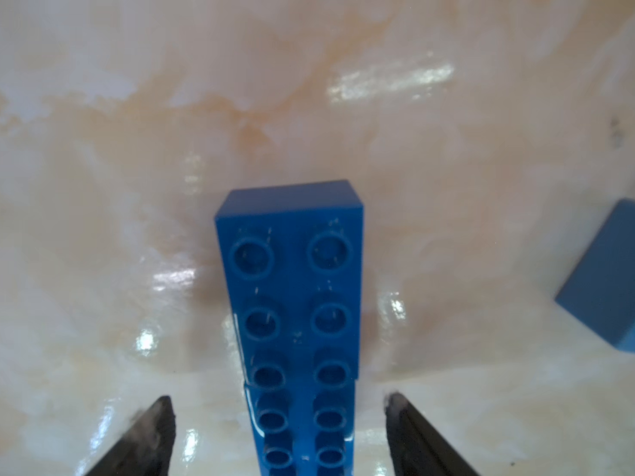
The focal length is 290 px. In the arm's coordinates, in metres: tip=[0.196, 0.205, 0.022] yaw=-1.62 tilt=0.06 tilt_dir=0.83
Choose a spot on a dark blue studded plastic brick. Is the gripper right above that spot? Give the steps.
Dark blue studded plastic brick: pixel (290, 231)
Where the gripper would land: (278, 414)
Error right in the image ~ 0.002 m
Error up in the image ~ 0.063 m
Image right, in the arm's axes = (cos(yaw), sin(yaw)) = (cos(-1.62), sin(-1.62)) = (-0.049, -0.999)
Image up, in the arm's axes = (-sin(yaw), cos(yaw)) = (0.999, -0.049)
Move = error right * image right + error up * image up = 0.002 * (-0.049, -0.999) + 0.063 * (0.999, -0.049) = (0.063, -0.005) m
Target = tip + move = (0.196, 0.205) + (0.063, -0.005) = (0.259, 0.200) m
Distance to move = sqrt(0.063**2 + (-0.005)**2) = 0.063 m
Lined up (within 0.02 m)? 0.063 >= 0.02, so no
